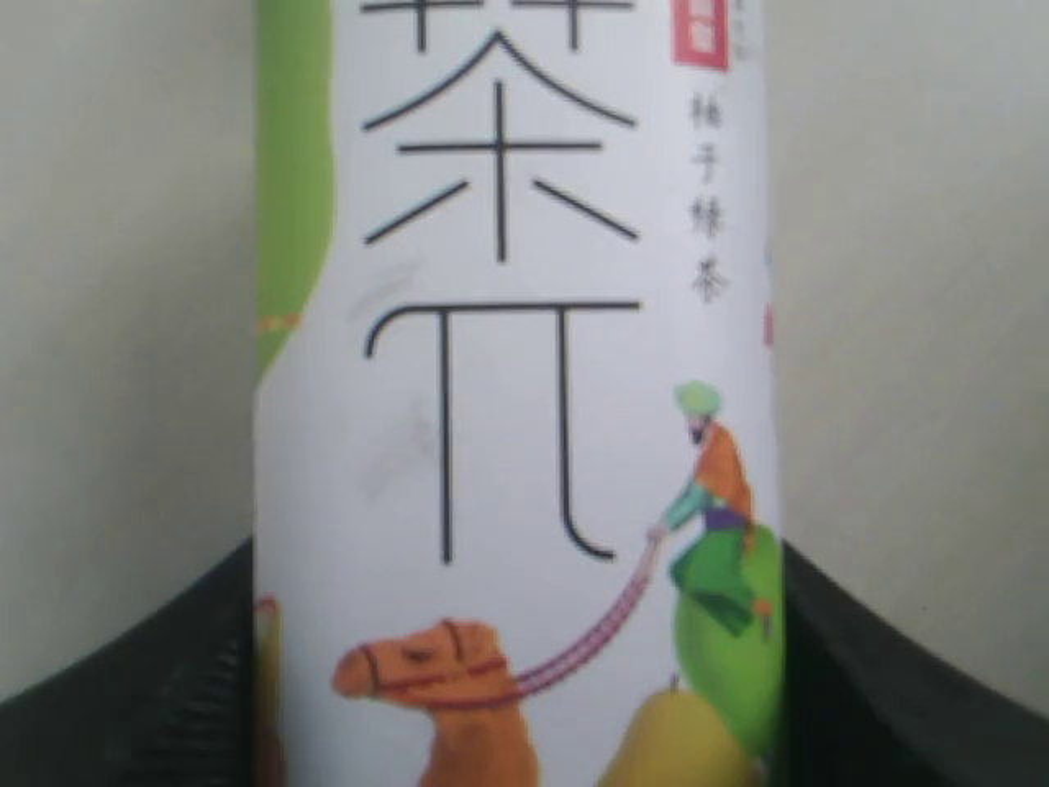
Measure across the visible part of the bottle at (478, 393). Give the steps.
Real size ~ 5.6 cm
Endpoints: (256, 393), (771, 393)
Size in pixels = 771 - 256 = 515 px
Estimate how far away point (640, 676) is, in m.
0.08
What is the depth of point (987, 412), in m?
0.15
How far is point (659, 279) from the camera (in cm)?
8.0
